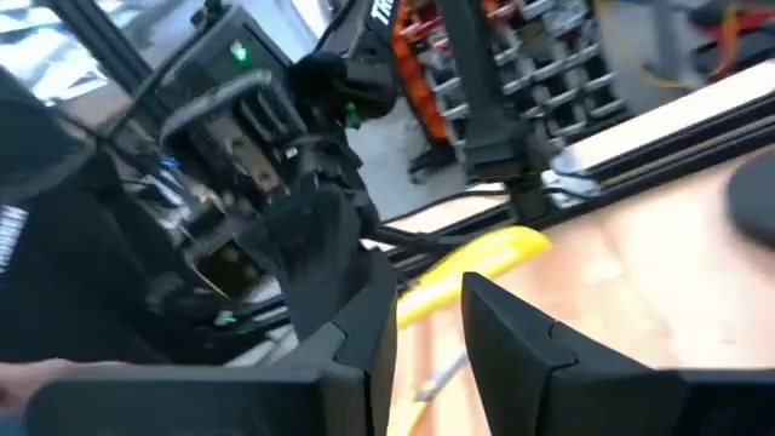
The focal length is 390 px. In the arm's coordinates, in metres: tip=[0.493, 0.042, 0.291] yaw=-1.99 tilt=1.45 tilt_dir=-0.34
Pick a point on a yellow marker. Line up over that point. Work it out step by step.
Yellow marker: at (510, 246)
Going straight down, the gripper lands: below the image
Error right in the image ≈ 0.025 m
Error up in the image ≈ 0.043 m
Image right, in the arm's axes = (cos(yaw), sin(yaw)) = (cos(-1.99), sin(-1.99)) = (-0.407, -0.913)
Image up, in the arm's axes = (-sin(yaw), cos(yaw)) = (0.913, -0.407)
Move = error right * image right + error up * image up = 0.025 * (-0.407, -0.913) + 0.043 * (0.913, -0.407) = (0.029, -0.040) m
New position = tip + move = (0.493, 0.042) + (0.029, -0.040) = (0.522, 0.002) m
Distance to move = sqrt(0.029^2 + (-0.040)^2) = 0.049 m
Lined up before moving (within 0.02 m)? 0.049 >= 0.02, so no
